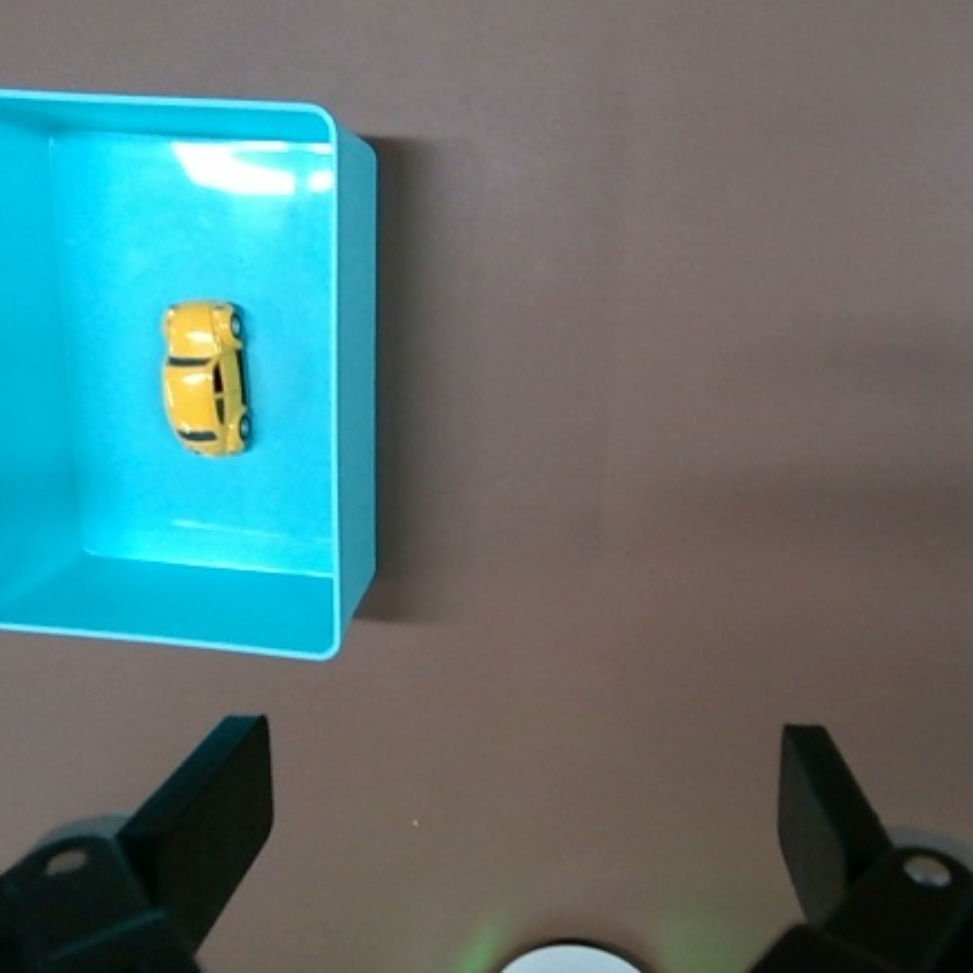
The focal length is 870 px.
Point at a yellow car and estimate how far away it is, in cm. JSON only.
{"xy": [204, 381], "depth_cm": 56.5}
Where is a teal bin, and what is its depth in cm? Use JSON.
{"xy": [79, 213], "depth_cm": 57.8}
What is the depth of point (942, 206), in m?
0.535
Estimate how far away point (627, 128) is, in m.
0.538
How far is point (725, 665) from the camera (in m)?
0.621
